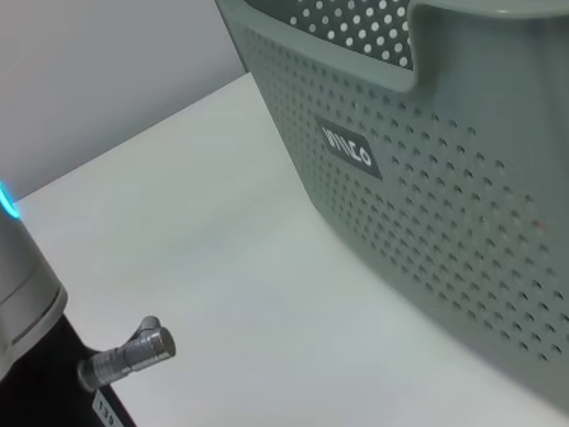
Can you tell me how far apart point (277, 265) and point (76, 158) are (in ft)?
1.069

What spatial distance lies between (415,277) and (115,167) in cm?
38.3

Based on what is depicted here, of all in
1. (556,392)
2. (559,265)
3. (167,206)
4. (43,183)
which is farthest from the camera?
(43,183)

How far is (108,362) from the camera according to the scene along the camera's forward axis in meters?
0.288

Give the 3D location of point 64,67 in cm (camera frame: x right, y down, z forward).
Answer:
(-18.2, -12.1, 76.1)

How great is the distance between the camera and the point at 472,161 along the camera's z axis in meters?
0.302

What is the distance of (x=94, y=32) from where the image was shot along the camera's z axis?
759 mm

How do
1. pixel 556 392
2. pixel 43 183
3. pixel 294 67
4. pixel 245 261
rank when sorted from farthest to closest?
pixel 43 183 → pixel 245 261 → pixel 294 67 → pixel 556 392

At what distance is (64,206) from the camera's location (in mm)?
714

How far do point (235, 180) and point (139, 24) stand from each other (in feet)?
0.683

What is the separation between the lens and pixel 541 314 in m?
0.324

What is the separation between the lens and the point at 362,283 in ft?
1.596

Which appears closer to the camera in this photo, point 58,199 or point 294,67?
point 294,67

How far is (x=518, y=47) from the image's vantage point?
241 mm

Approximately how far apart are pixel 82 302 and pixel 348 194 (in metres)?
0.222

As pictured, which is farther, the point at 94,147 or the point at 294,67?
the point at 94,147

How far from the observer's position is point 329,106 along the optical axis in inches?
15.62

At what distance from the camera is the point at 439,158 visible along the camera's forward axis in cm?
32.2

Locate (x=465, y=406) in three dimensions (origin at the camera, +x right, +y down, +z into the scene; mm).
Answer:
(77, 82, 390)

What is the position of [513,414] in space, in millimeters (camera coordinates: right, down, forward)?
(94, 82, 377)

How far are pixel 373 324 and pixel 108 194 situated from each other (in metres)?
0.311

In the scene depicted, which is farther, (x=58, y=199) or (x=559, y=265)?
(x=58, y=199)

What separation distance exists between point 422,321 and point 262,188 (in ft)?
0.664
